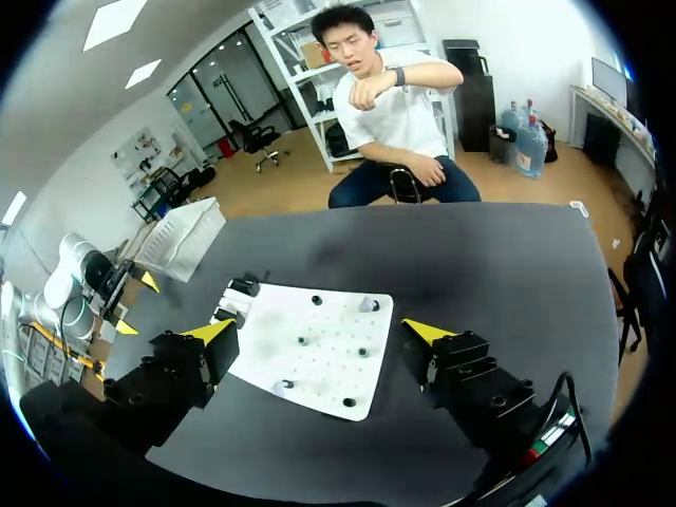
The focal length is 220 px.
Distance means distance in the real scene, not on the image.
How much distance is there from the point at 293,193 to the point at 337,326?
6.442 ft

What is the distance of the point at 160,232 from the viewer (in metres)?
0.653

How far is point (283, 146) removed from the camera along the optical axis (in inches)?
128.46

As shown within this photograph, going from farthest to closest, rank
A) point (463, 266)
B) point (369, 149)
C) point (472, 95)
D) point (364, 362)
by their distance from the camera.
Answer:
point (472, 95), point (369, 149), point (463, 266), point (364, 362)

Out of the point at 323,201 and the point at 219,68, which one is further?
the point at 219,68

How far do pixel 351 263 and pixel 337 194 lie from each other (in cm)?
62.4

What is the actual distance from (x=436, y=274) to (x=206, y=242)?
0.536m

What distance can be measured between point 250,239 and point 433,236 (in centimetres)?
37.4

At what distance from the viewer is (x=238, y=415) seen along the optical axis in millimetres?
227

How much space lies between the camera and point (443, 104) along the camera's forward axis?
1.262 m

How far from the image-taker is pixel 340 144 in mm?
1862

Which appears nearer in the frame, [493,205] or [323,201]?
[493,205]

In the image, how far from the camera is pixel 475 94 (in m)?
1.181

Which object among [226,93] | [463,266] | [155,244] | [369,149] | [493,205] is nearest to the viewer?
[463,266]

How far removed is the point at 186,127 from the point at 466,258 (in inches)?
213.86

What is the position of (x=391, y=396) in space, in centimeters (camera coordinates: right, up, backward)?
(7.0, -16.1, -19.3)

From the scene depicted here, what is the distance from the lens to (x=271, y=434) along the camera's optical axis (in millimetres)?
198

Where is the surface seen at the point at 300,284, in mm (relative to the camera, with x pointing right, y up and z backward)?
(-40, -60, -346)

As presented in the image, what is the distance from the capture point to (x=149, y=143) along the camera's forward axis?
116.90 inches

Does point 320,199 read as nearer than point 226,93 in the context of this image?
Yes

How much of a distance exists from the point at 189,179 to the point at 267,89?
2.114 m

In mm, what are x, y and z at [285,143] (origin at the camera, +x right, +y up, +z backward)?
(-651, 1679, -3328)

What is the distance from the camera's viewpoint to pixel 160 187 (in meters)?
2.924
